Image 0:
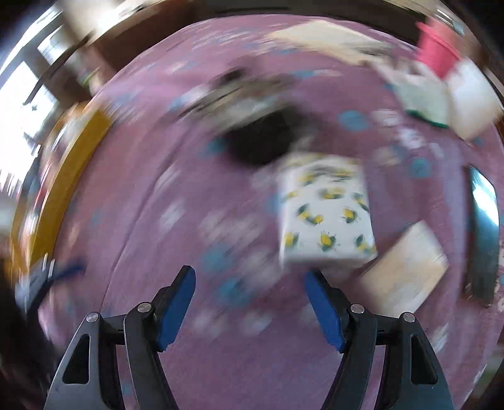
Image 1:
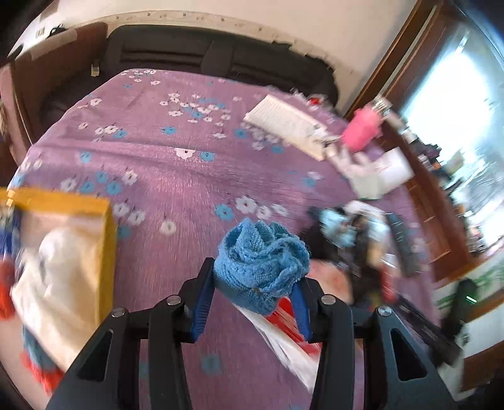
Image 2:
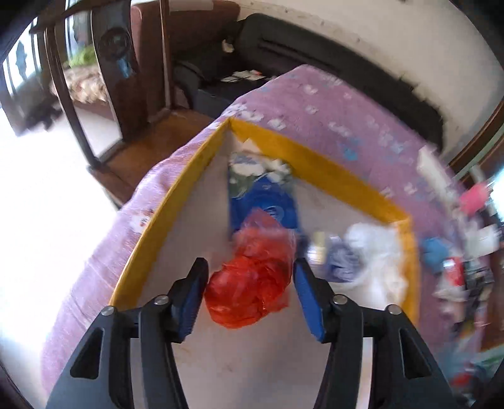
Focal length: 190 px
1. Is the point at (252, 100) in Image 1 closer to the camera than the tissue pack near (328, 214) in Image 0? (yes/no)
No
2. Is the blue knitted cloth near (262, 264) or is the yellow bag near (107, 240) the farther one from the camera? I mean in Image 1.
yellow bag
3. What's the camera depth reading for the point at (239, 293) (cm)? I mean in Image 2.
9.9
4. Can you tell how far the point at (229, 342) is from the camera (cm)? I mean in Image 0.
11.3
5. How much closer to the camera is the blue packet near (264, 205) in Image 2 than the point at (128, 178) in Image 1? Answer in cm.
7.2
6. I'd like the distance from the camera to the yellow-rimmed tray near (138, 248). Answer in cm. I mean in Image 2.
8.9
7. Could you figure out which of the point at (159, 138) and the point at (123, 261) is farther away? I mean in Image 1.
point at (159, 138)
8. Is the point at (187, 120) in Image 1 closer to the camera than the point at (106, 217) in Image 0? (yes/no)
No
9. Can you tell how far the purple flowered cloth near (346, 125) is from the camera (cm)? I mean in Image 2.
31.0
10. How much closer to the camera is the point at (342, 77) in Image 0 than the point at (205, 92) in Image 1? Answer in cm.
22.2
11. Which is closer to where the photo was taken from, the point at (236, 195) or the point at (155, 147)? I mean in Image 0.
point at (236, 195)
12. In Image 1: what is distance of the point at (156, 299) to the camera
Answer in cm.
15.4
